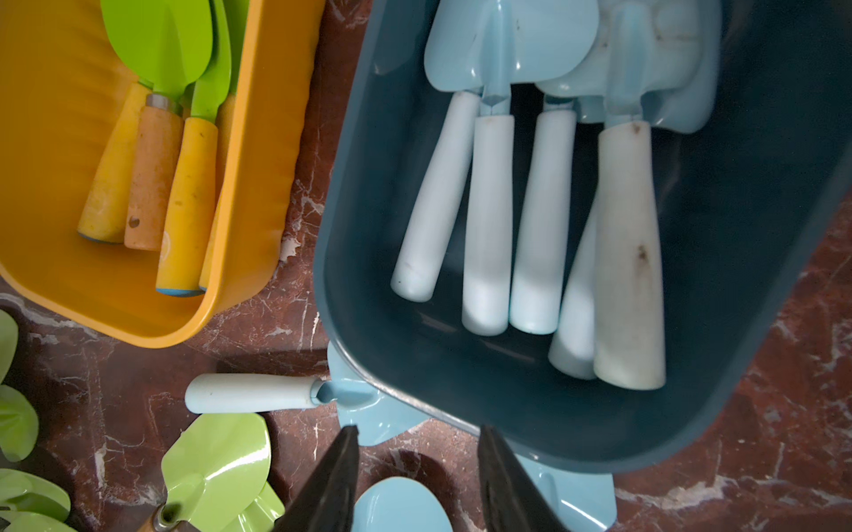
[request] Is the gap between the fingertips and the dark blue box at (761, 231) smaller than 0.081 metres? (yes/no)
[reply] no
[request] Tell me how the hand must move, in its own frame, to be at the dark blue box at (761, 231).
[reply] 0.123 metres right, 0.051 metres up, 0.040 metres forward
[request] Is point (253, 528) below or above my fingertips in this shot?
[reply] below
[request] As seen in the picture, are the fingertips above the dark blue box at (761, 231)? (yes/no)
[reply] no
